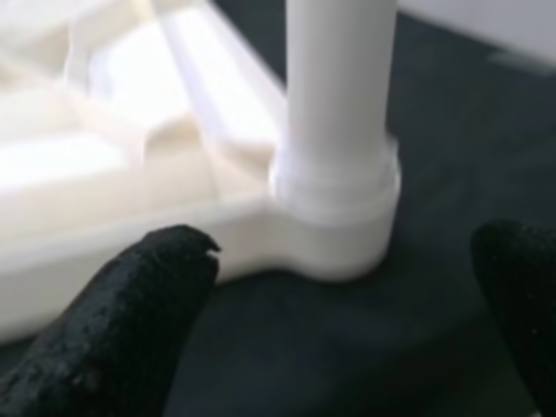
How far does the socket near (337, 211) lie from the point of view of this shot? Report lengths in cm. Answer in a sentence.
The socket near (337, 211) sits about 18.1cm away.

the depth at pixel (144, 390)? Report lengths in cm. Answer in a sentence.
The depth is 7.0cm.

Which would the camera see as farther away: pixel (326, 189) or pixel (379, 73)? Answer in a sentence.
That's pixel (326, 189).

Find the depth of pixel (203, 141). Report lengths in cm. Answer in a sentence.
I'd estimate 23.4cm.

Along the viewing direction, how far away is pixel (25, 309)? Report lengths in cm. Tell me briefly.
18.1cm or so.

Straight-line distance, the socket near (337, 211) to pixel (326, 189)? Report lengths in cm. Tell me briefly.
About 1.0cm.

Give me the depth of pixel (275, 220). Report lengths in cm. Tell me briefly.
Looks like 19.4cm.

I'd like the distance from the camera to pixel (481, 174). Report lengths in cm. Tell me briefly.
26.4cm or so.

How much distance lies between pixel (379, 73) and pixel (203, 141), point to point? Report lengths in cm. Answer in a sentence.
I get 10.9cm.

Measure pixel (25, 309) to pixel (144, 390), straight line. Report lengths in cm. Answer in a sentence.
I'd say 13.5cm.

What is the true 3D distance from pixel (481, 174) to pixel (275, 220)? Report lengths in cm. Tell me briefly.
Roughly 14.4cm.

